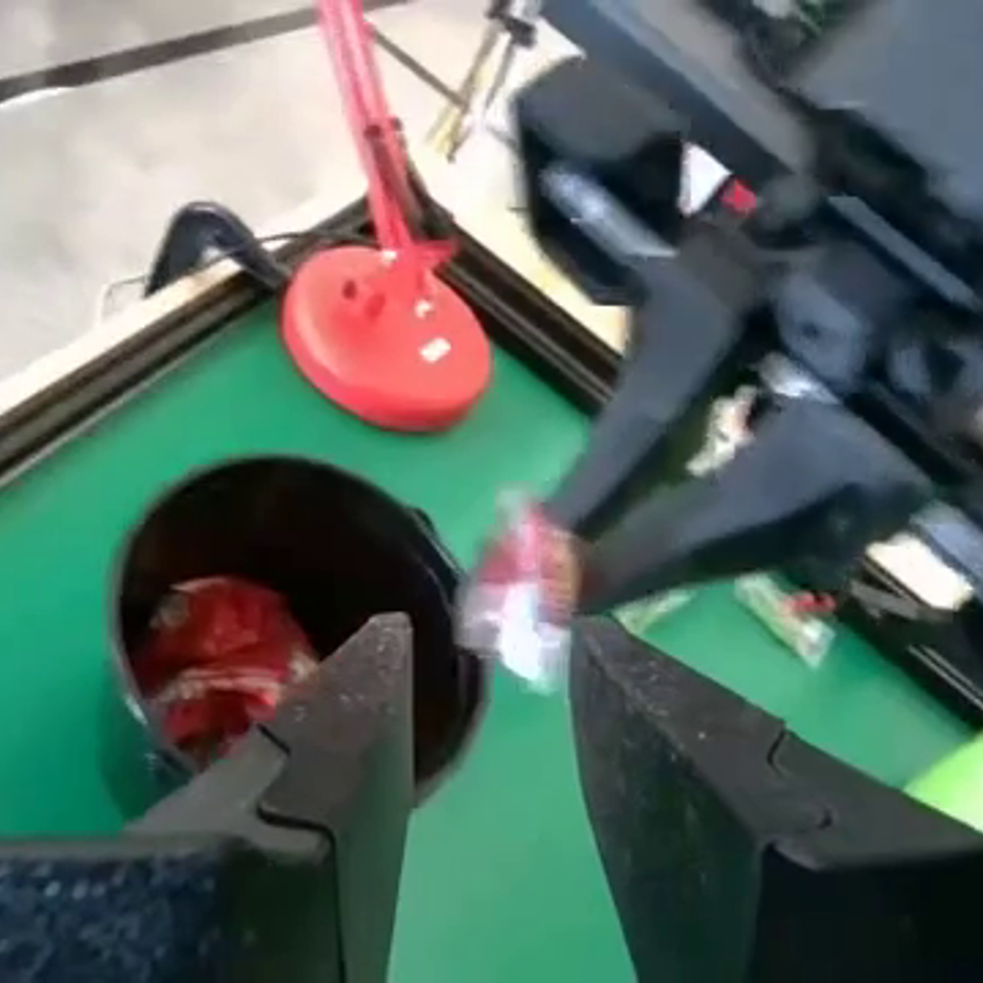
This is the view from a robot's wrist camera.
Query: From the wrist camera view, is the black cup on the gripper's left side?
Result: Yes.
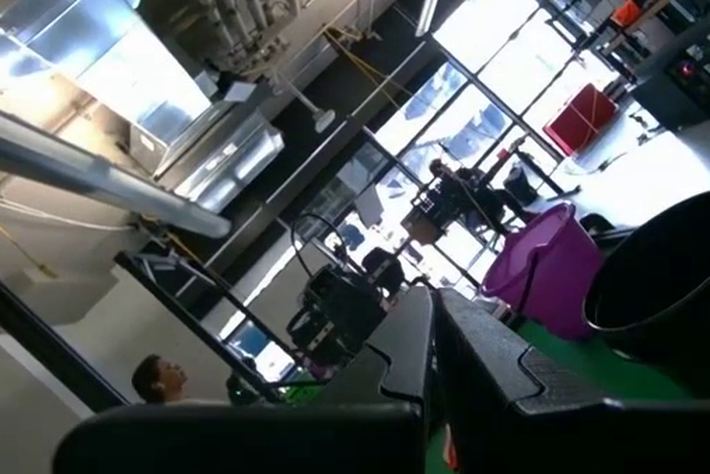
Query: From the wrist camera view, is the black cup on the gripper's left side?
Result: No.
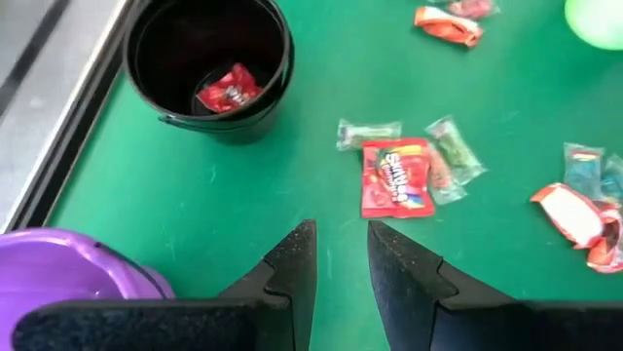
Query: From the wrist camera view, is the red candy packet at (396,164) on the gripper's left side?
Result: No.
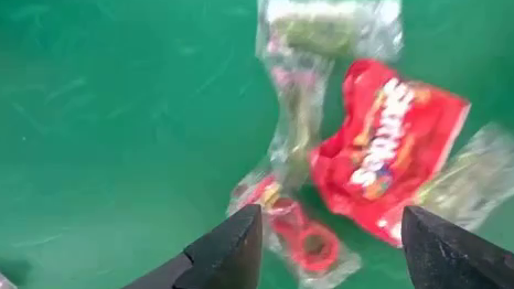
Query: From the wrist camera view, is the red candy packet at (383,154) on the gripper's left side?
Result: No.
